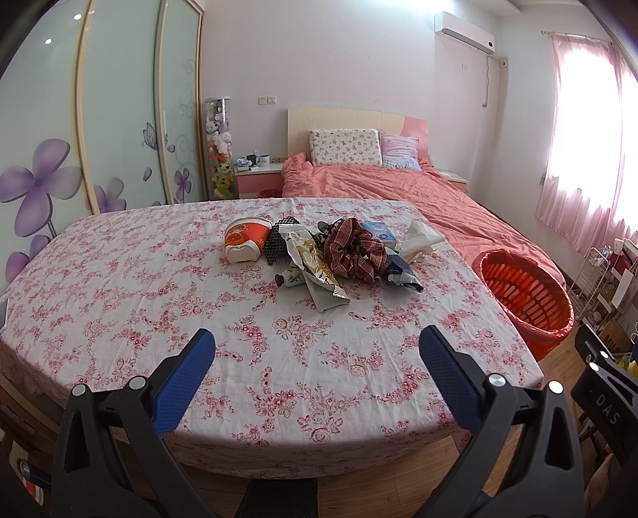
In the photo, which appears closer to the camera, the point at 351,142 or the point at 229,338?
the point at 229,338

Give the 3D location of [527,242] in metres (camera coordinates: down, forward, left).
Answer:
(-0.105, 1.074, -1.260)

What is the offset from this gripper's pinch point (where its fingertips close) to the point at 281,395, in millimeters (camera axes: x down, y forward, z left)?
(96, 79, 35)

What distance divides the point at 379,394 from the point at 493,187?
11.213 ft

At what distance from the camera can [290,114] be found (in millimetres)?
2048

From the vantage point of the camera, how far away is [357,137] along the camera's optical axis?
209.1 cm

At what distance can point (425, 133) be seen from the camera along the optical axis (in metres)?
2.255

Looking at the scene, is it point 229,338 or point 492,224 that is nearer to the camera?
point 229,338

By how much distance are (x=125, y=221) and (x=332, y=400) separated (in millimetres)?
698

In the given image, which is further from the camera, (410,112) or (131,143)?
(410,112)

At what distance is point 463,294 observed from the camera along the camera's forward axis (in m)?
0.339

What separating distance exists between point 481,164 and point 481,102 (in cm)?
86.8

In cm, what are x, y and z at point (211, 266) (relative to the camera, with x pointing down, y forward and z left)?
(1.1, 38.0, 17.5)

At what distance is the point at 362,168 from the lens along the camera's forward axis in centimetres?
205.4

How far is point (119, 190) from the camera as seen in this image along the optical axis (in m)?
0.960

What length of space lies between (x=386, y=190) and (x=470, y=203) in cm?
67.8

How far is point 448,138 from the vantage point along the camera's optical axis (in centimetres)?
238.4

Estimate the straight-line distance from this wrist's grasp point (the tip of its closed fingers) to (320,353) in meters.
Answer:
0.142

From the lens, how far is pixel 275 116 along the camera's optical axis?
210.2cm

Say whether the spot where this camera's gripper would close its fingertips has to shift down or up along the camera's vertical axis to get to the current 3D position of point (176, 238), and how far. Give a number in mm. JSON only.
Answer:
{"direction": "up", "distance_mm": 79}

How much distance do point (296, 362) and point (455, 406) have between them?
0.197 m

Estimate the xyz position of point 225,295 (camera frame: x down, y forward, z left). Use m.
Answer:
(0.050, 0.323, 0.127)

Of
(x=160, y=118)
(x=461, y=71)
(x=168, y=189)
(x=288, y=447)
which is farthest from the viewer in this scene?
(x=461, y=71)

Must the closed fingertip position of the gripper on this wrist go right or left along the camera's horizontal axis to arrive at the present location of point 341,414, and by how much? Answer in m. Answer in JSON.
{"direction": "right", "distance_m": 0.023}

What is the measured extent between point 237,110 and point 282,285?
7.726 ft

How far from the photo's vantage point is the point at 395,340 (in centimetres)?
27.1

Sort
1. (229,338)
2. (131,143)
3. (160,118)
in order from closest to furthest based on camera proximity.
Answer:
(229,338), (131,143), (160,118)
